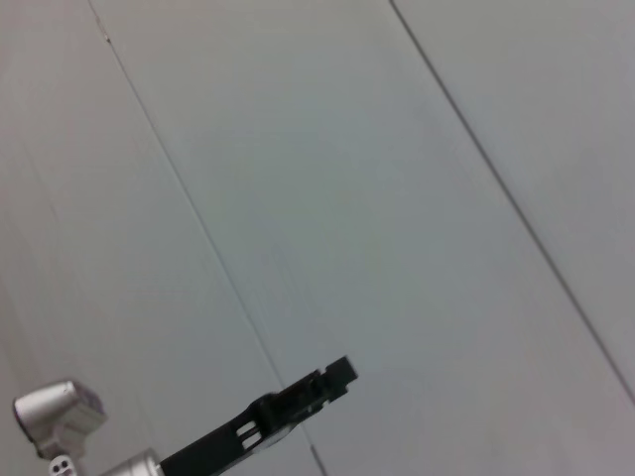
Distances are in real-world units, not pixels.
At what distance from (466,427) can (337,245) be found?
20.2cm

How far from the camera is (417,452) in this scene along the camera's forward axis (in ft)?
1.833

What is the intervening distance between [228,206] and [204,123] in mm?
94

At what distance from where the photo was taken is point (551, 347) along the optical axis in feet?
1.625

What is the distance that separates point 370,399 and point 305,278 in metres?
0.133

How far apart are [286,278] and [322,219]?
0.245ft

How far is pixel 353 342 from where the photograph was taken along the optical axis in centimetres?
58.2

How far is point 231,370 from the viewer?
65.0 centimetres

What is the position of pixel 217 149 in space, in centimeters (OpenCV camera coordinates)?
(-11.3, -9.6, 64.0)

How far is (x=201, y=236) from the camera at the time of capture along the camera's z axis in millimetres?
657

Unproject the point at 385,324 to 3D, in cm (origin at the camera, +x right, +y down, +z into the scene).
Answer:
(5.7, 8.0, 56.3)

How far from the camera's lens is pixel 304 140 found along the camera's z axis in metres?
0.588

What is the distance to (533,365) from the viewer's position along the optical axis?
0.503 metres

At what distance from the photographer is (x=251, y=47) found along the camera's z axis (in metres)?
0.604

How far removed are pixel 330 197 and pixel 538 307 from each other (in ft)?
0.695

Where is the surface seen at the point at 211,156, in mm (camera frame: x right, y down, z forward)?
(-120, -89, 645)

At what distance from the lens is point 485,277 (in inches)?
20.25

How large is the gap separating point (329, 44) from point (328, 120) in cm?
7.0
